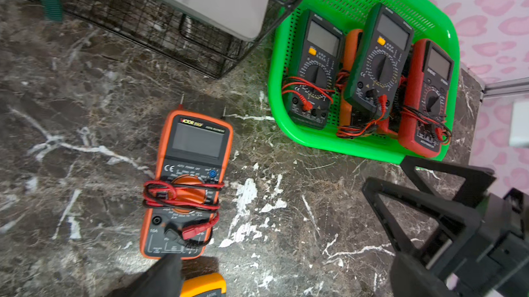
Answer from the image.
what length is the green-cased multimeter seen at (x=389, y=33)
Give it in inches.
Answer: 6.5in.
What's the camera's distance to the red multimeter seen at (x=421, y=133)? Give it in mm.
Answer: 372mm.
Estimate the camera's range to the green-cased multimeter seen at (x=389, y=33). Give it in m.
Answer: 0.363m.
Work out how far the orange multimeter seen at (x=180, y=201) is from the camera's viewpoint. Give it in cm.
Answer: 25.5cm.
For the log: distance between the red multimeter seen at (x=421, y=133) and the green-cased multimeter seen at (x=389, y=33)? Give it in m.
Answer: 0.166m.
